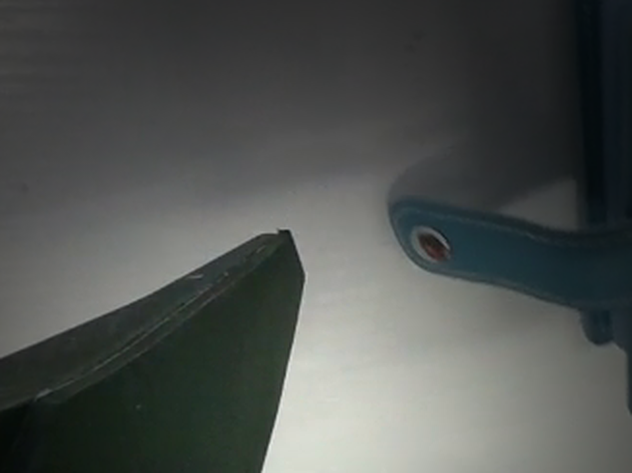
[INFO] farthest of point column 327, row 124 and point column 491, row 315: Point column 491, row 315
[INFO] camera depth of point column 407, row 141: 180 millimeters
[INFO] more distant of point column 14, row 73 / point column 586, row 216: Point column 586, row 216
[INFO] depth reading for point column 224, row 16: 161 millimeters
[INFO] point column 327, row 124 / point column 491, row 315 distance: 70 millimeters
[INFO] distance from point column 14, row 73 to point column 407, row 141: 74 millimeters
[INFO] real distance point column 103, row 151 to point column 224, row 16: 35 millimeters
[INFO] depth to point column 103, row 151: 173 millimeters
